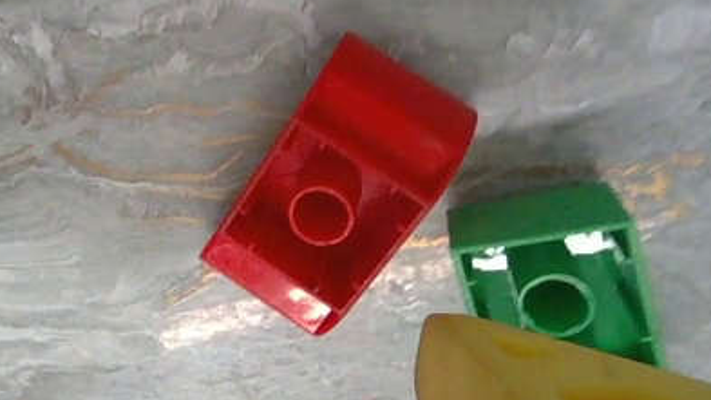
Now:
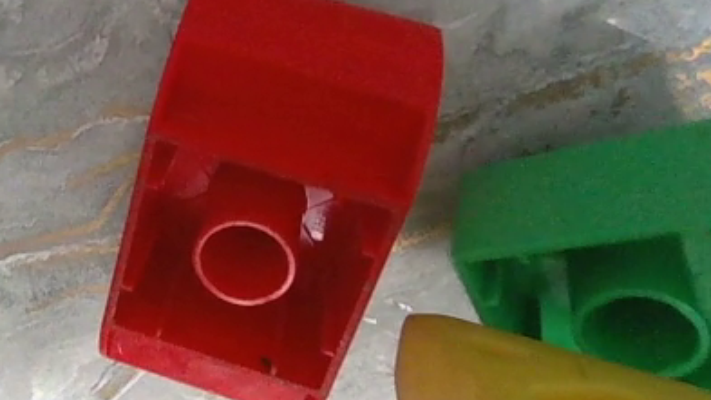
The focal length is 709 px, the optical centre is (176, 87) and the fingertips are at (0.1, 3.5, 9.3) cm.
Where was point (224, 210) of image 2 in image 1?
[319, 180]
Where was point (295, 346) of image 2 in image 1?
[332, 279]
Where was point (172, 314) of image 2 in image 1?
[262, 237]
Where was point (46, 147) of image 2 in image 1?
[194, 115]
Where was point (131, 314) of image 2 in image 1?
[237, 229]
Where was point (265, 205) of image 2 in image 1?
[345, 184]
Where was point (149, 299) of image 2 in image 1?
[249, 225]
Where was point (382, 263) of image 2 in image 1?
[407, 236]
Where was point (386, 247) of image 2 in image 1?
[412, 227]
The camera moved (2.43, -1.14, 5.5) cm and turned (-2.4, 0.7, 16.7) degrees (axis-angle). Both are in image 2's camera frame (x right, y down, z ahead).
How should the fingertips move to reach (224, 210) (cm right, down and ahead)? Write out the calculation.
In image 1: (319, 180)
Lens distortion: small
Without the rotation = (319, 180) rotated by (2.4, -0.7, -16.7) degrees = (326, 107)
Disparity in y = 107 - 210 = -103 px
Pixels from centre = 107 - 87 = 20 px
Depth = (focal length * move down - pixels from centre * move ahead) / disparity = (709 * (-1.14) - 20 * 5.5) / (-103) = (-808.26 - 110) / (-103) = -918.26 / (-103) = 8.9 cm
Right of the camera = (x - centre x) * depth / focal length = (224 - 176) * 8.9 / 709 = 0.6 cm
Down from the camera = (y - centre y) * depth / focal length = (210 - 87) * 8.9 / 709 = 1.5 cm
From the fingertips = (right, down, depth) - fingertips = (0.6, 1.5, 8.9) - (0.1, 3.5, 9.3) = (0.5, -2.0, -0.4) cm
If I closed now, would that point be between the fingertips? no
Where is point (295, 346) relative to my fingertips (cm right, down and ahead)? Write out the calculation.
In image 1: (332, 279)
Lens distortion: small
Without the rotation = (332, 279) rotated by (2.4, -0.7, -16.7) degrees = (365, 197)
Disparity in y = 197 - 346 = -149 px
Pixels from centre = 197 - 87 = 110 px
Depth = (focal length * move down - pixels from centre * move ahead) / disparity = (709 * (-1.14) - 110 * 5.5) / (-149) = (-808.26 - 605) / (-149) = -1413.26 / (-149) = 9.5 cm
Right of the camera = (x - centre x) * depth / focal length = (295 - 176) * 9.5 / 709 = 1.6 cm
Down from the camera = (y - centre y) * depth / focal length = (346 - 87) * 9.5 / 709 = 3.5 cm
From the fingertips = (right, down, depth) - fingertips = (1.6, 3.5, 9.5) - (0.1, 3.5, 9.3) = (1.5, 0.0, 0.2) cm
If I closed now, would that point be between the fingertips? yes
